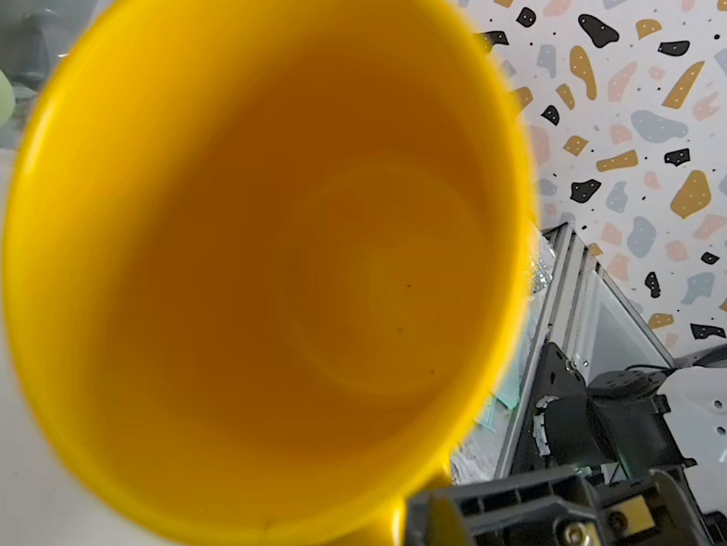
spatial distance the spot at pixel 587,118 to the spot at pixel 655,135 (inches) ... 3.3
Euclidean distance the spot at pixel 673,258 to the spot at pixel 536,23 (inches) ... 14.3
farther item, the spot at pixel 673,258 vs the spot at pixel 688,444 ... spot at pixel 673,258
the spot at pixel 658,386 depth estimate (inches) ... 16.4
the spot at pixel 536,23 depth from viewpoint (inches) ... 24.0
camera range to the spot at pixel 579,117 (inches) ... 25.8
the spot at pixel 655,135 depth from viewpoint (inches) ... 24.8
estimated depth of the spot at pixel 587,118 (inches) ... 25.7
